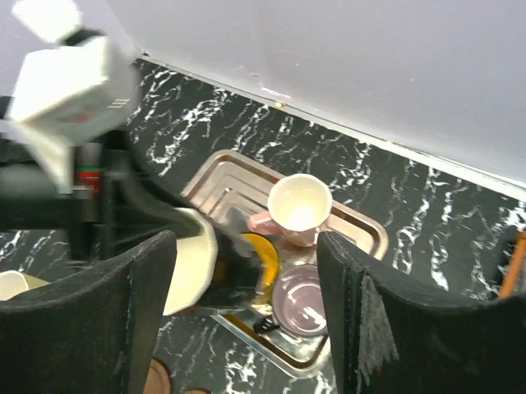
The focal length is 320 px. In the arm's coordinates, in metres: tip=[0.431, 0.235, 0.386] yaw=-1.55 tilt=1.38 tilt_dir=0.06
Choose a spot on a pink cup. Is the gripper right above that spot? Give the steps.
Pink cup: pixel (300, 199)
Spot straight below the gripper: (299, 328)
Error right in the image ≈ 0.018 m
Error up in the image ≈ 0.160 m
Image right, in the arm's axes = (cos(yaw), sin(yaw)) = (cos(-1.55), sin(-1.55)) = (0.021, -1.000)
Image up, in the arm's axes = (-sin(yaw), cos(yaw)) = (1.000, 0.021)
Move = error right * image right + error up * image up = 0.018 * (0.021, -1.000) + 0.160 * (1.000, 0.021) = (0.160, -0.015) m
Target = tip + move = (0.431, 0.235) + (0.160, -0.015) = (0.591, 0.220) m
Distance to move = sqrt(0.160^2 + (-0.015)^2) = 0.161 m
Lined up (within 0.02 m)? 0.161 >= 0.02, so no
